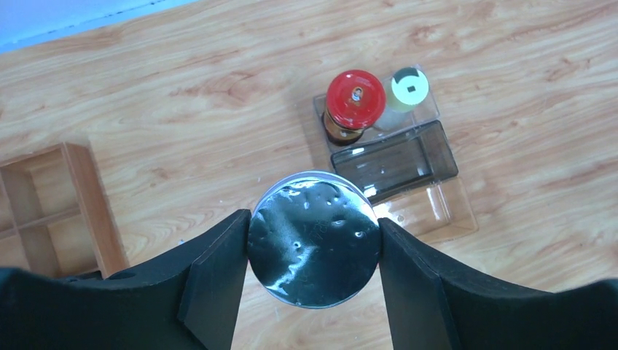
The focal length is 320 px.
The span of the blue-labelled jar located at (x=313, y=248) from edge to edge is 5.3 centimetres.
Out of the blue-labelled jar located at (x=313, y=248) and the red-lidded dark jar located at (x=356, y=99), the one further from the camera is the red-lidded dark jar.
